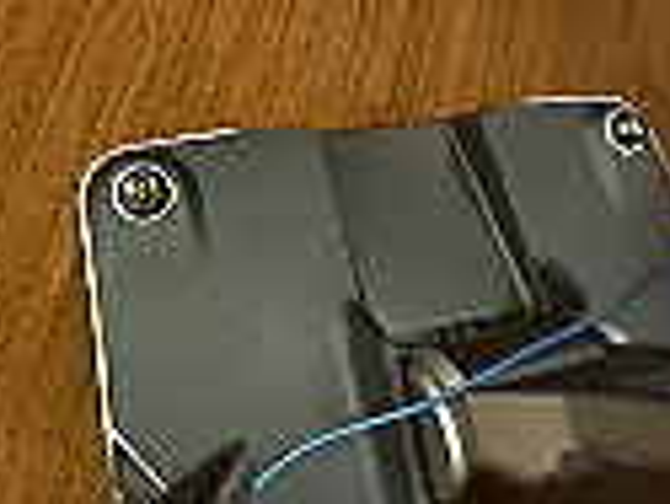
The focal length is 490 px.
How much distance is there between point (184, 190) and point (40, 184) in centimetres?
35.6

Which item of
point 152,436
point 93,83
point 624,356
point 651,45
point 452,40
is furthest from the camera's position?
point 651,45

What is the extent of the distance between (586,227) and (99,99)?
0.68 metres

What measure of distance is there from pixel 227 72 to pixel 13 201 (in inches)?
14.28

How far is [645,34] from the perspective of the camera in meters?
1.03

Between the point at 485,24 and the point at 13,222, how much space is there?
0.87 metres

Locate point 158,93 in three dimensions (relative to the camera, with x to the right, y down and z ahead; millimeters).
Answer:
(-268, -240, 732)

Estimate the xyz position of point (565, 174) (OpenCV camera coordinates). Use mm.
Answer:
(260, -88, 552)

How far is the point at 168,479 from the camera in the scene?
37.8cm

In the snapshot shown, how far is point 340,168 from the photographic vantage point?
529 mm

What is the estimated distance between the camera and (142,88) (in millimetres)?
727

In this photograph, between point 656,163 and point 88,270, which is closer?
point 88,270

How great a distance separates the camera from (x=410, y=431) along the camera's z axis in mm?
387

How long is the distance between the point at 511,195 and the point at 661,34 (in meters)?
0.82

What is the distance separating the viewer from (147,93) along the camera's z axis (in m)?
0.73

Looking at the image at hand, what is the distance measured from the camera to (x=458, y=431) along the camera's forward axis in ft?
1.16

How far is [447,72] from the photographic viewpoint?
882 mm

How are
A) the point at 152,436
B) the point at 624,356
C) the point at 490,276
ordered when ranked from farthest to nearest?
the point at 490,276 > the point at 152,436 > the point at 624,356

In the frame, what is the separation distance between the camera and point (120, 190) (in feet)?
1.39

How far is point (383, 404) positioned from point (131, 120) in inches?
22.13

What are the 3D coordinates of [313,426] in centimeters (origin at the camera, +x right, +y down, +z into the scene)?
(-1.8, 14.2, 39.6)

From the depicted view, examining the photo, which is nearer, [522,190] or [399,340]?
[399,340]
